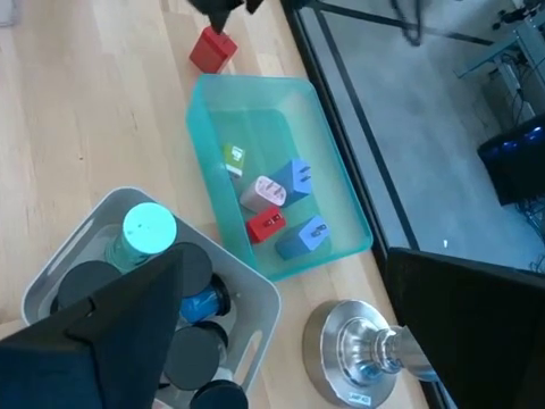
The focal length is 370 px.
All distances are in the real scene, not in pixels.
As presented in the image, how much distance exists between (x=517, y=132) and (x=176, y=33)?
2725mm

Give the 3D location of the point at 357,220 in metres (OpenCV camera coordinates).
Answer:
(0.111, 0.022, 0.491)

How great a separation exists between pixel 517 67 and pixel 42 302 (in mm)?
3493

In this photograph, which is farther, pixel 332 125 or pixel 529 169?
pixel 529 169

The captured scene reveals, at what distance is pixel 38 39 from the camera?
0.406m

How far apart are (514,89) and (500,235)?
116.8cm

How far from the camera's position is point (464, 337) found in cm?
7.7

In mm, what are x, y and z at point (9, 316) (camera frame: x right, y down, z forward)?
(-229, 98, 310)

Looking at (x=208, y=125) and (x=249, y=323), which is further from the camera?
(x=208, y=125)

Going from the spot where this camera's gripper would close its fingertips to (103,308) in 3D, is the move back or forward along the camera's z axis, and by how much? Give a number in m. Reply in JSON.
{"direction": "back", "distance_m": 0.042}

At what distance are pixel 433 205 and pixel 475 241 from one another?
0.379m

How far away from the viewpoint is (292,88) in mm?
526

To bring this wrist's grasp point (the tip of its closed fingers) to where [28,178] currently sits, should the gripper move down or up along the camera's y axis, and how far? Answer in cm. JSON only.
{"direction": "up", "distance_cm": 4.3}

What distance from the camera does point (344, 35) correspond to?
233.8 cm

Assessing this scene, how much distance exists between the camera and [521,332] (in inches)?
2.48

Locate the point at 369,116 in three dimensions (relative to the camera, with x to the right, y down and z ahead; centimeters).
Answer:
(56.5, -51.5, 218.2)

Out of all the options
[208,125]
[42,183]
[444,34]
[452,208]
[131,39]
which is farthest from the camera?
[444,34]

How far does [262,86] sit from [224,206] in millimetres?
185

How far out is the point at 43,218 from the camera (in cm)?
35.0

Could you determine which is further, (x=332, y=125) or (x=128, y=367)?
(x=332, y=125)

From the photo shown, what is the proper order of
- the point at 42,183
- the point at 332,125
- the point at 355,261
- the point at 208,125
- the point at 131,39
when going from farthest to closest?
the point at 332,125
the point at 355,261
the point at 131,39
the point at 208,125
the point at 42,183

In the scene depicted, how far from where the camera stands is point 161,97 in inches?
18.50

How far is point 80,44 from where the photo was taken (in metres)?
0.432

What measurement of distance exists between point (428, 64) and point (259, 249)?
9.264ft

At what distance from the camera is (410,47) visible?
2731mm

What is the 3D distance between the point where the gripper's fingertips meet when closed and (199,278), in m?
0.212

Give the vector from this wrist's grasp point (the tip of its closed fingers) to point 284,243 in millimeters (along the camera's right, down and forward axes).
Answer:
(9, 31, 355)
